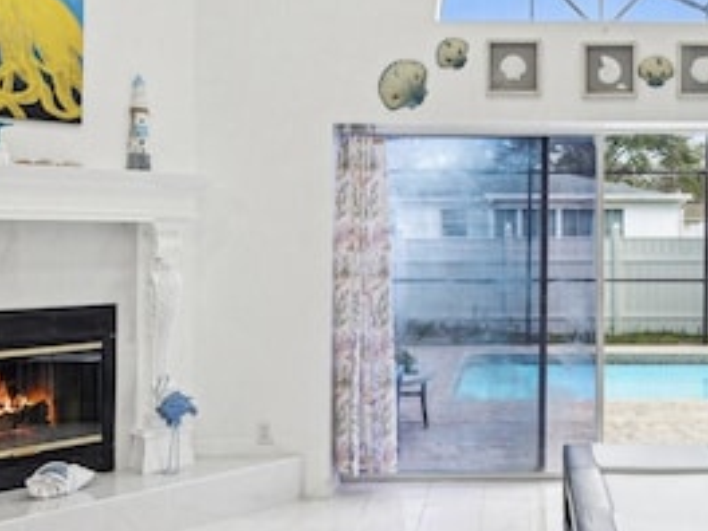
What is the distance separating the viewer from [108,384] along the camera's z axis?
4963 millimetres

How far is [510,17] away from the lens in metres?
4.87

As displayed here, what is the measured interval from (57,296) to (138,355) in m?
0.51

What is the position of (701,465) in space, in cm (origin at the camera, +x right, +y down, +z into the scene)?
(146, 84, 358)

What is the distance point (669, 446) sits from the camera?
394 centimetres

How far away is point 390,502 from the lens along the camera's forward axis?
16.2 feet

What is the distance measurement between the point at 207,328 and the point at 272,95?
1.34 metres

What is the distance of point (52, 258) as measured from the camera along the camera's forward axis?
15.7 ft

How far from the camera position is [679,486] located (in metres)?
3.30

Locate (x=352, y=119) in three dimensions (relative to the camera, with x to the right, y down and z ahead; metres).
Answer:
(0.01, -0.81, 4.95)

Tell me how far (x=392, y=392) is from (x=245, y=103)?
1.83 m

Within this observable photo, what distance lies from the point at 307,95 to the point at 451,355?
173cm

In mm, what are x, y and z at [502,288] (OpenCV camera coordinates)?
(890, 130, 5188)

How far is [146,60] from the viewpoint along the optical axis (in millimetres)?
4935

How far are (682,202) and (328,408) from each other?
2.57 meters

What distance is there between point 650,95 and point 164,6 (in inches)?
105

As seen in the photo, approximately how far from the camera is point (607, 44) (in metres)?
4.71

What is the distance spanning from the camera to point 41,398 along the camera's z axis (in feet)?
15.9
